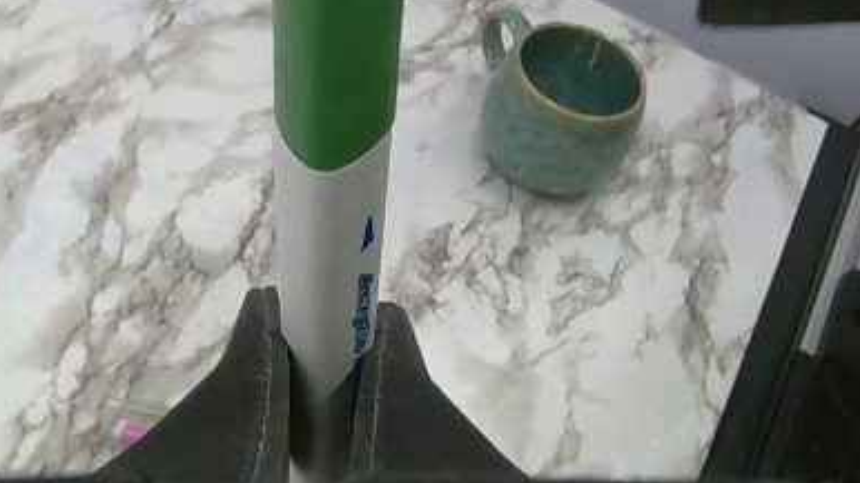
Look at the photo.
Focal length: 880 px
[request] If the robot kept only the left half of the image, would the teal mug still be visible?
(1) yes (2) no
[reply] (2)
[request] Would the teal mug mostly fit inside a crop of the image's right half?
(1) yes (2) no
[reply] (1)
